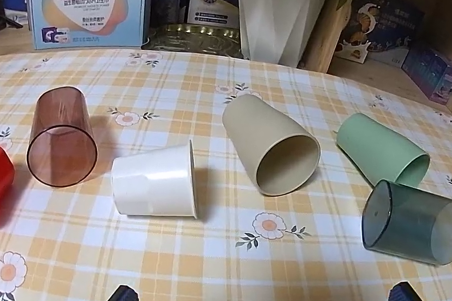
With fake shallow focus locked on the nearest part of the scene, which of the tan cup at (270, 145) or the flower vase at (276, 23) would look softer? The flower vase.
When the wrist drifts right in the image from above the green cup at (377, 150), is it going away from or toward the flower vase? Away from.
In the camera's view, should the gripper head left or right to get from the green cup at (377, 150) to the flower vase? Left.
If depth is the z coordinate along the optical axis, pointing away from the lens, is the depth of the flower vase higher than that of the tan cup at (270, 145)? Yes.
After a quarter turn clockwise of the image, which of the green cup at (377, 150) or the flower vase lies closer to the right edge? The flower vase.
